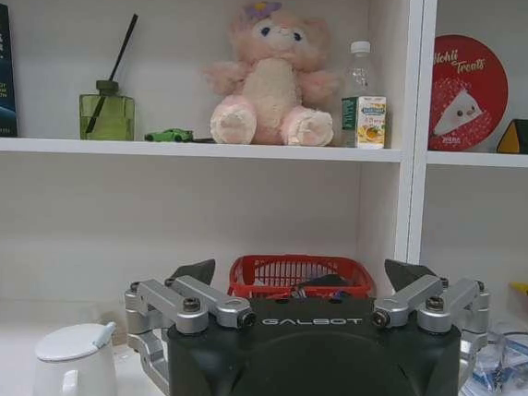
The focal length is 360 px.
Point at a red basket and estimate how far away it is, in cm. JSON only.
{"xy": [302, 276], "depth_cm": 76.5}
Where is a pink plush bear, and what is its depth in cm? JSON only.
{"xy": [269, 71], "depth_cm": 63.0}
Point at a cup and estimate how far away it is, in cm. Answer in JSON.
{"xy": [73, 362], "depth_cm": 41.9}
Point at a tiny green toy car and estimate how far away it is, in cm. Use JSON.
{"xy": [170, 135], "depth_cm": 60.9}
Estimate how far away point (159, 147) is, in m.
0.51
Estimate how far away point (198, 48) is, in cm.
72.9
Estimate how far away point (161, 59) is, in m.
0.73
